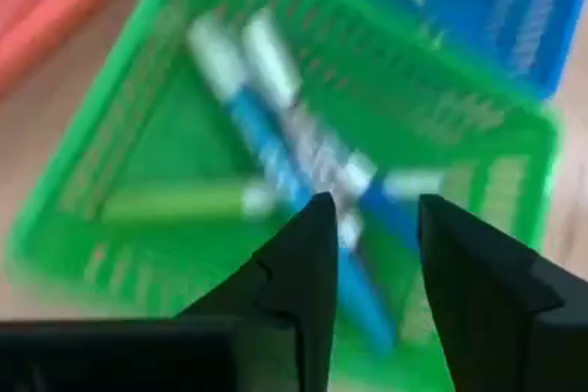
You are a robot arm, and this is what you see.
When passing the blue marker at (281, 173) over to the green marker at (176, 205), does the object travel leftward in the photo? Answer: yes
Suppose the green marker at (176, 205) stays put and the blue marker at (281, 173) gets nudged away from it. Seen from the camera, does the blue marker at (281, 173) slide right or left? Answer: right
